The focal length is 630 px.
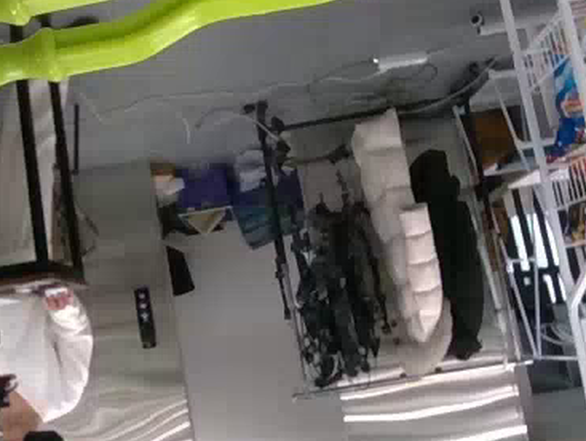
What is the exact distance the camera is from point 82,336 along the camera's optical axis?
2.087m

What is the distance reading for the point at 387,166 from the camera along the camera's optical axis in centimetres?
325.3

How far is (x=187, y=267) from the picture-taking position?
16.521ft

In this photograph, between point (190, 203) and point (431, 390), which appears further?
point (190, 203)

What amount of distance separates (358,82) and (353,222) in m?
0.722

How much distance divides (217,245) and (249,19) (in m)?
2.779

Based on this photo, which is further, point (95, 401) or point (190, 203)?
point (190, 203)

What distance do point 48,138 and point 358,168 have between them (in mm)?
1836

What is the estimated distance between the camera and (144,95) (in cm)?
297.8

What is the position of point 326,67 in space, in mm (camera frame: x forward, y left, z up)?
(3074, -153, 727)

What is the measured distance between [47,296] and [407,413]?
2417 mm

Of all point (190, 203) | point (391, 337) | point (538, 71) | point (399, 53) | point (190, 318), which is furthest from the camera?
point (190, 318)

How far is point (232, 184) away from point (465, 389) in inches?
77.08

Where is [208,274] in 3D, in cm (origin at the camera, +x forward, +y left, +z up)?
(505.8, 69.2, -43.7)

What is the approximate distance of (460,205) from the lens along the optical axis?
10.972 ft

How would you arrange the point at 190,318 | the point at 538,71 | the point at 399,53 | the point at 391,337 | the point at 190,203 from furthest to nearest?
the point at 190,318, the point at 190,203, the point at 391,337, the point at 399,53, the point at 538,71

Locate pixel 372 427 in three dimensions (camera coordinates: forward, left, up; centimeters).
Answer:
(362.6, -45.6, -119.6)

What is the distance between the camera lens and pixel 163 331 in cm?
377.5

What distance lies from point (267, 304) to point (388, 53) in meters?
2.552

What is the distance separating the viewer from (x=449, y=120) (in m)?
3.947

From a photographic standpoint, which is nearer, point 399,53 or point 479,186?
point 399,53

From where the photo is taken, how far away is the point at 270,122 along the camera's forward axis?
3.512 meters

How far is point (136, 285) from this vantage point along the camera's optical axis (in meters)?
3.778
